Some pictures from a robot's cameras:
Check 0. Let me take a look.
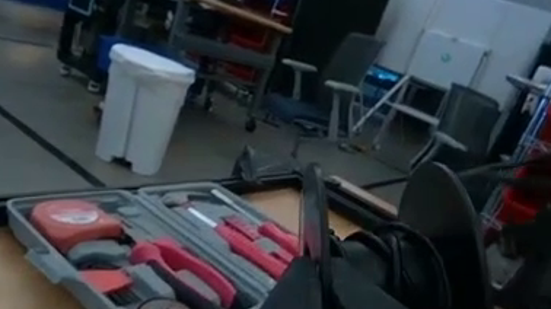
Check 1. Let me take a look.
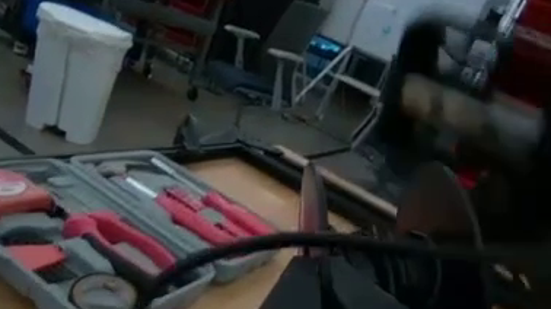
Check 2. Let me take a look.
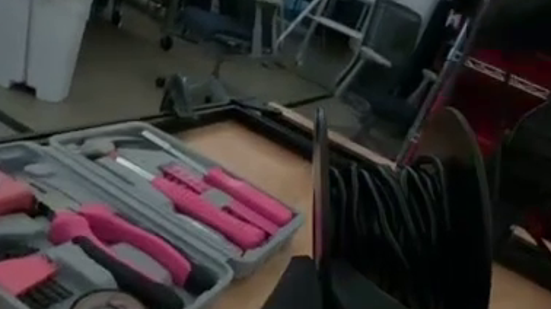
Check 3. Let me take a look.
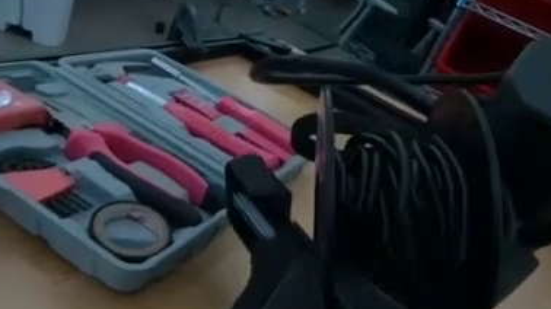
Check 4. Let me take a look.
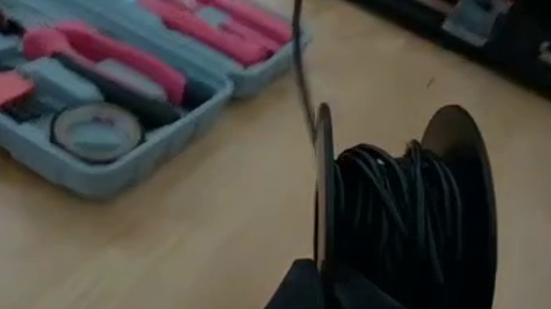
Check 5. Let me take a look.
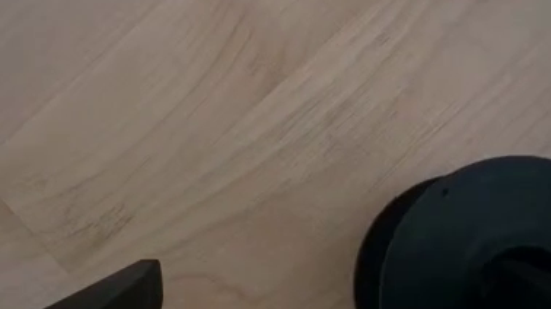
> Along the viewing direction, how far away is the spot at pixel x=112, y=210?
About 14 centimeters.
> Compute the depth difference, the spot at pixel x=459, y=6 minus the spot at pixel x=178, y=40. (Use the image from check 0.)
The spot at pixel x=459, y=6 sits 102 centimeters further back.
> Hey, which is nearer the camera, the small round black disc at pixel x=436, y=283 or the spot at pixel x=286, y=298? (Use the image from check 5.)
It's the small round black disc at pixel x=436, y=283.
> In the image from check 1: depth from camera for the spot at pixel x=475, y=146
I'd estimate 17 centimeters.
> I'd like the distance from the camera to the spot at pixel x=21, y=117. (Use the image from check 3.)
Roughly 29 centimeters from the viewpoint.
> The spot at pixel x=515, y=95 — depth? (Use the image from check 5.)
Close to 15 centimeters.
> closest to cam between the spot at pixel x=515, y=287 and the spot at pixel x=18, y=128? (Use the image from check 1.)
The spot at pixel x=515, y=287, by the look of it.
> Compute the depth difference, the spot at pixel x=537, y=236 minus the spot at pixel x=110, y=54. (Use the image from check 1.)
About -226 centimeters.
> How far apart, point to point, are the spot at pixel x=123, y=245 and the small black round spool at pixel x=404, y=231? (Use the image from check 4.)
Around 14 centimeters.
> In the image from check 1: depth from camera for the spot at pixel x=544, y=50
It's about 164 centimeters away.
